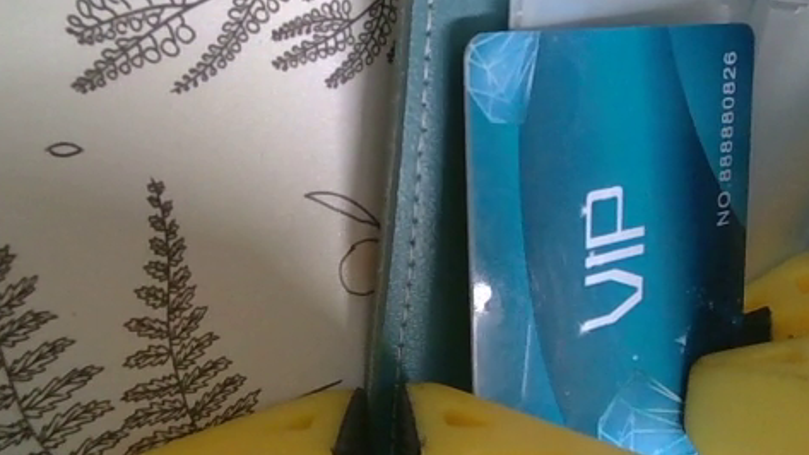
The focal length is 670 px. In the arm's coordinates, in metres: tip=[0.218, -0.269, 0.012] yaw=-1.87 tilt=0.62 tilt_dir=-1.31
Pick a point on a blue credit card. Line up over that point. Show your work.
Blue credit card: at (609, 132)
Where the gripper would land: (379, 412)
Error right in the picture ≈ 0.028 m
Error up in the picture ≈ 0.038 m
Picture right, in the arm's axes = (cos(yaw), sin(yaw)) = (cos(-1.87), sin(-1.87)) = (-0.295, -0.956)
Picture up, in the arm's axes = (-sin(yaw), cos(yaw)) = (0.956, -0.295)
Move = error right × picture right + error up × picture up = 0.028 × (-0.295, -0.956) + 0.038 × (0.956, -0.295) = (0.028, -0.038) m
Target = tip + move = (0.218, -0.269) + (0.028, -0.038) = (0.246, -0.307) m
Distance to move = √(0.028² + (-0.038)²) = 0.047 m
Lined up before moving (within 0.02 m)? 0.047 ≥ 0.02, so no
